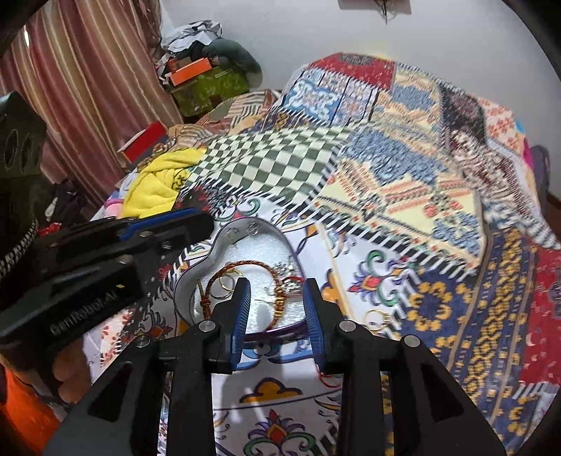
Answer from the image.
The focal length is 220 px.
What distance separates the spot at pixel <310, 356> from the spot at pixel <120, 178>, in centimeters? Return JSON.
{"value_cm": 177.6}

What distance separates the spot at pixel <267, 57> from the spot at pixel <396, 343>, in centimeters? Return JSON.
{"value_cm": 171.6}

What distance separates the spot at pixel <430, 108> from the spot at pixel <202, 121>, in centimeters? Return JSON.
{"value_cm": 99.6}

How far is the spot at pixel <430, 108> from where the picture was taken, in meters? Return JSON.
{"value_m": 0.354}

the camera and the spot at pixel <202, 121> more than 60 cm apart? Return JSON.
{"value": true}

